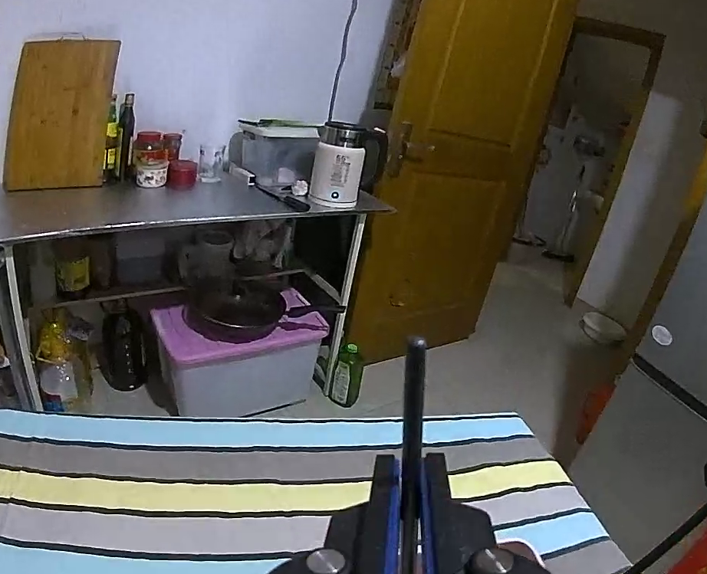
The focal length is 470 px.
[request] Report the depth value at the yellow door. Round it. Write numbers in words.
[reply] one hundred sixty-seven centimetres
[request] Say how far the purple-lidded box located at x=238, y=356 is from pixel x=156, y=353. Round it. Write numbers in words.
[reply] forty-three centimetres
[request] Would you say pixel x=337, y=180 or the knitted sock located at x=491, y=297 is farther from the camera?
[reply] no knitted sock visible
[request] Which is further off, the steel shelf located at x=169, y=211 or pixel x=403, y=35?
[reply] pixel x=403, y=35
